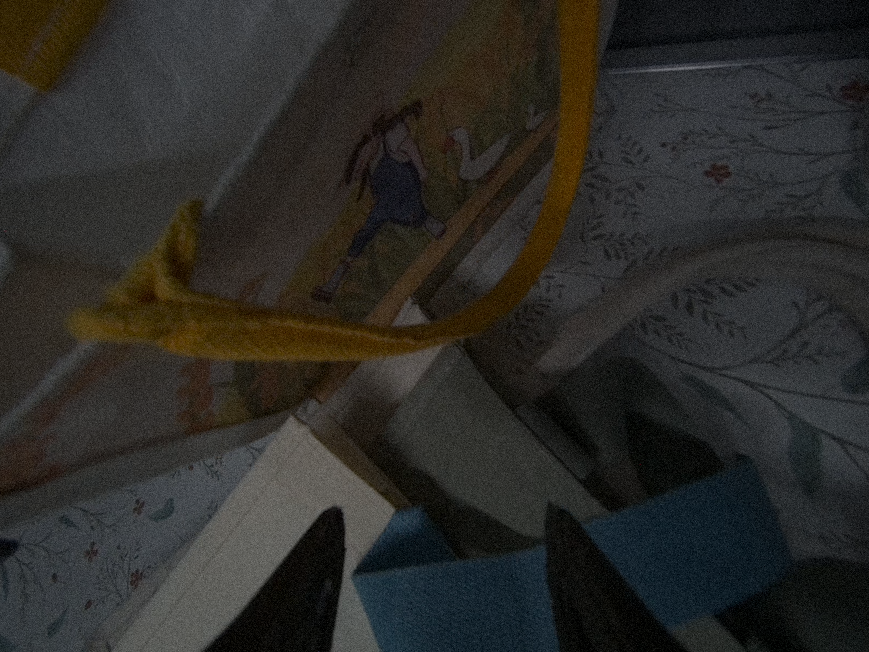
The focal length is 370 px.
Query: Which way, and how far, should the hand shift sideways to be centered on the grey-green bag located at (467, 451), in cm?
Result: right by 0.8
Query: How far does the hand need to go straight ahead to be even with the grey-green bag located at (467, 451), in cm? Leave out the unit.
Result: 7.7
